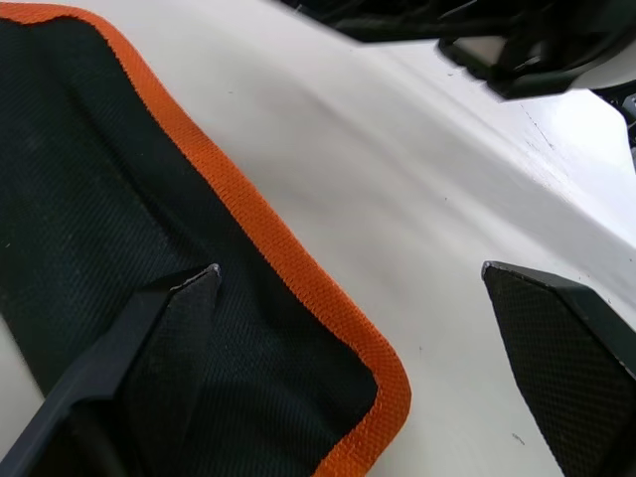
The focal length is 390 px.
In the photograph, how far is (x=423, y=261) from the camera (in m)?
0.164

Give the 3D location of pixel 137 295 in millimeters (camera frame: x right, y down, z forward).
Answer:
(-31, 10, 67)

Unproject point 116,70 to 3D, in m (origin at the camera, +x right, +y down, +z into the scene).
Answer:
(-0.059, -0.049, 0.113)

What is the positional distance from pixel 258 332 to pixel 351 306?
0.025m

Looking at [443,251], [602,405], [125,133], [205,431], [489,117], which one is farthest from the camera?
[489,117]

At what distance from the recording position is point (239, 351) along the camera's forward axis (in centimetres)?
8.9

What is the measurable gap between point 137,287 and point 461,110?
0.249 metres

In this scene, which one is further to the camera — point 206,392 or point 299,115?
point 299,115

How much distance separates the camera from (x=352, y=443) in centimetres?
8.8

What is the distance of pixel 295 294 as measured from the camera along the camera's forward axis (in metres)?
0.100

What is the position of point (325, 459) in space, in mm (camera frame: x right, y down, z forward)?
(2, 47, 82)

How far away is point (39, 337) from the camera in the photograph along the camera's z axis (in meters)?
0.094

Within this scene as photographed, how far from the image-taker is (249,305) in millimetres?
96

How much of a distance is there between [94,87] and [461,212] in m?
0.165

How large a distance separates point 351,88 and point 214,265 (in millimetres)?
161

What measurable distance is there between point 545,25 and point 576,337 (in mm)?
90

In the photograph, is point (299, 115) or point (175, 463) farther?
point (299, 115)

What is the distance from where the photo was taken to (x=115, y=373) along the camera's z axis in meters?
0.053

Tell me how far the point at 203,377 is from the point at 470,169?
0.197 meters

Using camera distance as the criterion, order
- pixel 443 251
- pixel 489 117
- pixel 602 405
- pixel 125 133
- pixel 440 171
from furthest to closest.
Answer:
pixel 489 117
pixel 440 171
pixel 443 251
pixel 125 133
pixel 602 405

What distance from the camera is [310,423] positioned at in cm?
8.5

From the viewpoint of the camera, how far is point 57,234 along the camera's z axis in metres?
0.083

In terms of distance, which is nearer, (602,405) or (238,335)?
(602,405)
